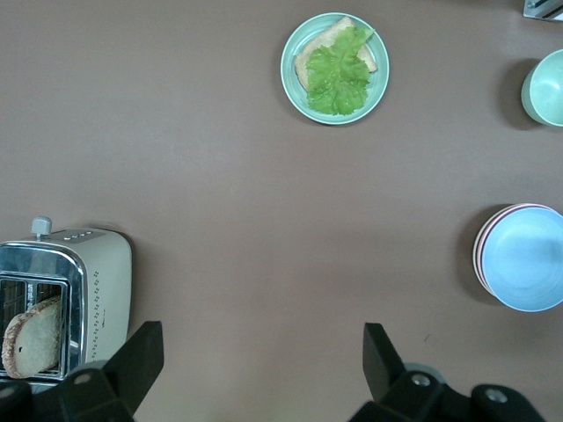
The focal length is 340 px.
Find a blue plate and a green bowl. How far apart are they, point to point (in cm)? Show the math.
Blue plate: at (522, 250), depth: about 67.2 cm
Green bowl: at (542, 88), depth: about 63.8 cm
Difference in the image plane: about 30.9 cm
Depth difference = 67.2 - 63.8 = 3.4 cm
Straight-line distance = sqrt(difference in the image plane^2 + depth difference^2) = sqrt(30.9^2 + 3.4^2) = 31.1 cm
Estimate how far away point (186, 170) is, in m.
0.652
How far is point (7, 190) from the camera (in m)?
0.646
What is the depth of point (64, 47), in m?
0.625
